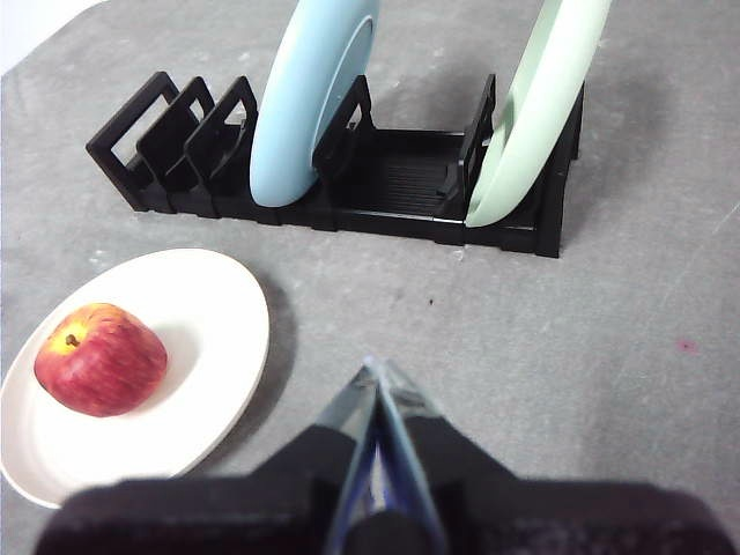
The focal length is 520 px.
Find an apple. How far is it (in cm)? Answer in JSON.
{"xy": [101, 359], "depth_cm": 32.2}
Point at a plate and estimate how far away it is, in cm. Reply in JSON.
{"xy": [197, 312], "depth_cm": 41.1}
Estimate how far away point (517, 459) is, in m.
0.294
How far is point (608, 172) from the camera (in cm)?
41.1
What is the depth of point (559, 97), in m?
0.257
